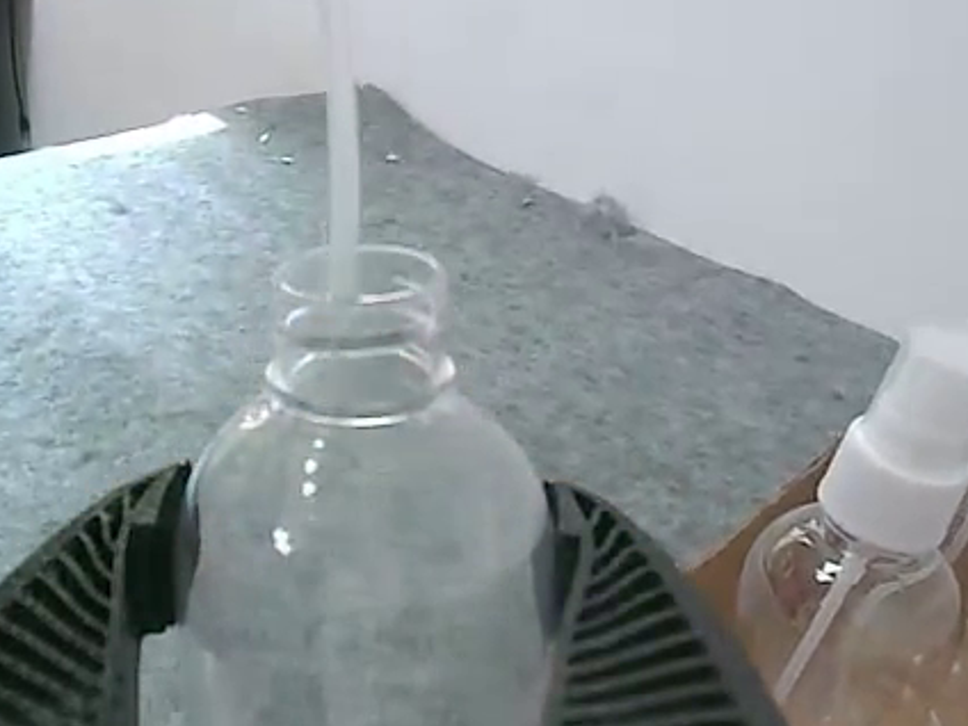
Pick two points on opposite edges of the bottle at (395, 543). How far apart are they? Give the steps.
Physical size: about 4.2 cm
Edges: (183, 543), (549, 543)
Apparent size = 549 - 183 = 366 px
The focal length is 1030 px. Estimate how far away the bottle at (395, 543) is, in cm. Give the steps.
Distance = focal length * physical size / apparent size = 1030 * 4.2 / 366 = 11.8 cm
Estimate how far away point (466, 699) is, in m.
0.12
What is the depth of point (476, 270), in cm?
51.9
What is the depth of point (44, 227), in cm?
54.3
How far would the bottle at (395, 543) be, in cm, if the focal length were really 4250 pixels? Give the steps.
Distance = focal length * physical size / apparent size = 4250 * 4.2 / 366 = 48.8 cm
